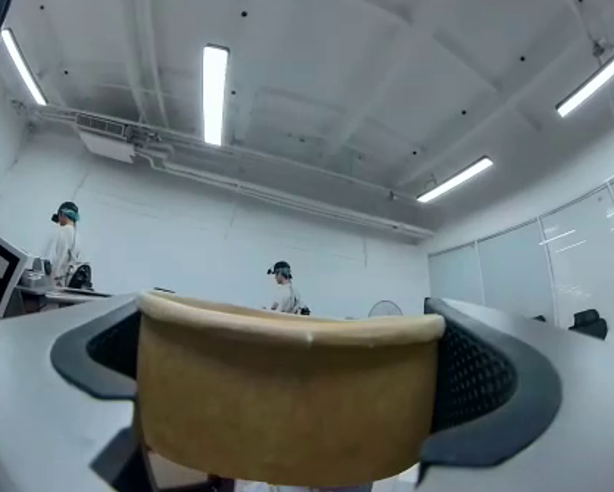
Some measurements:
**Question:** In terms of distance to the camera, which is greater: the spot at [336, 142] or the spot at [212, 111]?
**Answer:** The spot at [336, 142]

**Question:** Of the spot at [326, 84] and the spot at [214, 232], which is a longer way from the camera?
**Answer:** The spot at [214, 232]

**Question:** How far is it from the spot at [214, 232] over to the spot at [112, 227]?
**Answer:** 1.66 m

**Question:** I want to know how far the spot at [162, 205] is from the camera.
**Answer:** 3.11 m

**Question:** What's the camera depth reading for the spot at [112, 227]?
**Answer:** 2.78 m

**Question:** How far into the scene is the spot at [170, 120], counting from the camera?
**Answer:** 2.91 m

